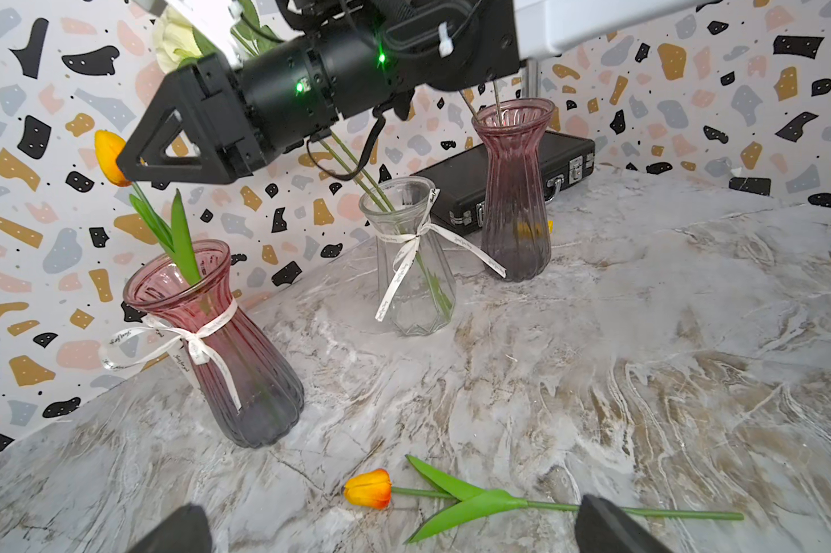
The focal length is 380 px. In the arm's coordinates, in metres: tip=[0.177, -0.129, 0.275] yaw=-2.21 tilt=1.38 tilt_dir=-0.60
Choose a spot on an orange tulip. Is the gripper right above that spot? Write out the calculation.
Orange tulip: at (367, 490)
Going straight down, the gripper lands: below the picture
Gap right in the picture ≈ -0.072 m
Gap up in the picture ≈ 0.135 m
Picture right, in the arm's axes = (cos(yaw), sin(yaw)) = (cos(-2.21), sin(-2.21)) = (-0.597, -0.803)
Picture up, in the arm's axes = (-sin(yaw), cos(yaw)) = (0.803, -0.597)
Move = gap right * picture right + gap up * picture up = -0.072 * (-0.597, -0.803) + 0.135 * (0.803, -0.597) = (0.151, -0.023) m
Target = tip + move = (0.177, -0.129) + (0.151, -0.023) = (0.328, -0.152) m
Distance to move = sqrt(0.151^2 + (-0.023)^2) = 0.153 m
Lined up (within 0.02 m)? 0.153 >= 0.02, so no
